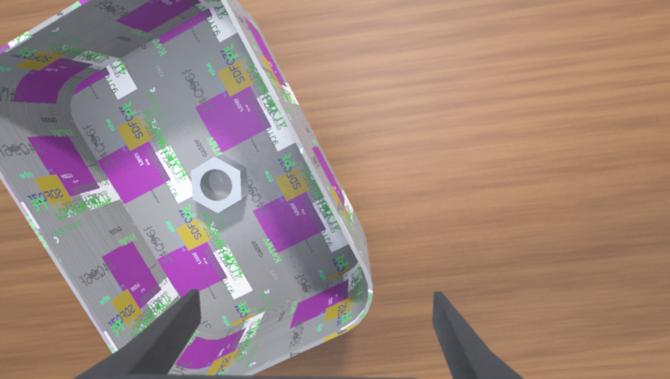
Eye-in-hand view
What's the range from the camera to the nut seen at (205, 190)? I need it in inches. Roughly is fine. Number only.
11
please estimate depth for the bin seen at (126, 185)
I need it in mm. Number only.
289
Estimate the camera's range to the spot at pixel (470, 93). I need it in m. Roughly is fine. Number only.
0.27
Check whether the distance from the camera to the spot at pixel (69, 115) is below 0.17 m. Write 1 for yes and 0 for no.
0
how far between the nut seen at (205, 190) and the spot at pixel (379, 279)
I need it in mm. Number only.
135
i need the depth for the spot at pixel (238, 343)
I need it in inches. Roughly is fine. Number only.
11
